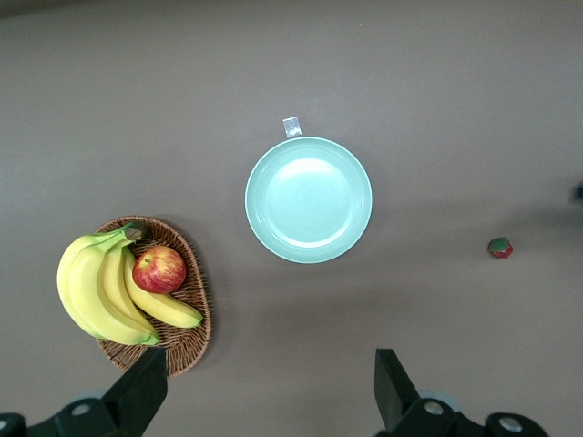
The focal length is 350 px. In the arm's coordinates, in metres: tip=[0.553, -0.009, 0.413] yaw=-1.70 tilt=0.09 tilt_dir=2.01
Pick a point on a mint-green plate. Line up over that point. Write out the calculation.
Mint-green plate: at (308, 193)
Going straight down, the gripper lands at: (307, 226)
Offset right in the picture ≈ 0.002 m
Offset up in the picture ≈ 0.053 m
Picture right, in the arm's axes = (cos(yaw), sin(yaw)) = (cos(-1.70), sin(-1.70)) = (-0.129, -0.992)
Picture up, in the arm's axes = (-sin(yaw), cos(yaw)) = (0.992, -0.129)
Move = offset right * picture right + offset up * picture up = 0.002 * (-0.129, -0.992) + 0.053 * (0.992, -0.129) = (0.052, -0.009) m
Goal = tip + move = (0.553, -0.009) + (0.052, -0.009) = (0.605, -0.018) m
Distance to move = sqrt(0.052^2 + (-0.009)^2) = 0.053 m
Lined up before the move (within 0.02 m)? 0.053 >= 0.02, so no
